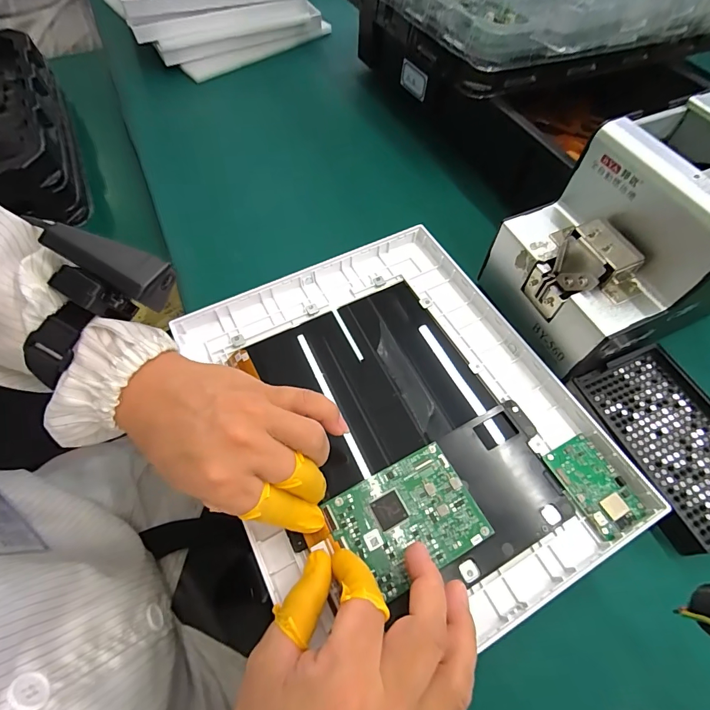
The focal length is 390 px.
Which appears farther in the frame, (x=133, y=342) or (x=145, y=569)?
(x=145, y=569)

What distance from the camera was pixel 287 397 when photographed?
0.236 metres

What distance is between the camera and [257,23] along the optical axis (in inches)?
23.84

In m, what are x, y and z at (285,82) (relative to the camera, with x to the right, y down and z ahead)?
(-0.111, -0.435, 0.629)

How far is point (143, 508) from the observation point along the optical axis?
42.6 cm

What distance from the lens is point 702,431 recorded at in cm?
30.4

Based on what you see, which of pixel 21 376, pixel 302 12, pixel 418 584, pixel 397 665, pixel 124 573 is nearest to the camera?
pixel 397 665

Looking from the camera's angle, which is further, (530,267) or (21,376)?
(530,267)

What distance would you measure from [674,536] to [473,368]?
0.584 feet

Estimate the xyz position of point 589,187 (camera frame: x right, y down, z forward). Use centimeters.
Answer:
(18.1, -12.9, 30.3)

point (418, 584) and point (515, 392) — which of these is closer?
point (418, 584)

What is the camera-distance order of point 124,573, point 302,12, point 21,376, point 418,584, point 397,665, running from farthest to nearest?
point 302,12 → point 124,573 → point 21,376 → point 418,584 → point 397,665

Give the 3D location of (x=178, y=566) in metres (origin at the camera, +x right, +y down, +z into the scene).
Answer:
(-0.183, 0.218, 0.407)

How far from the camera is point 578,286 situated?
28.3 cm

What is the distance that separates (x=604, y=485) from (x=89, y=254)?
1.199 feet

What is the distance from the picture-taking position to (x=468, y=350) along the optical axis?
335 mm

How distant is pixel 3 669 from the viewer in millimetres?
197

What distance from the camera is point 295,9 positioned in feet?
2.026

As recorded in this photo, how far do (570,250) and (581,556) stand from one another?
0.212m

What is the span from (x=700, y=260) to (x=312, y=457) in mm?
270

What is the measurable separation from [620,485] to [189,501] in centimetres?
41.6

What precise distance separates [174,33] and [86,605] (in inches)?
28.55

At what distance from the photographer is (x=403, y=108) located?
0.552 metres
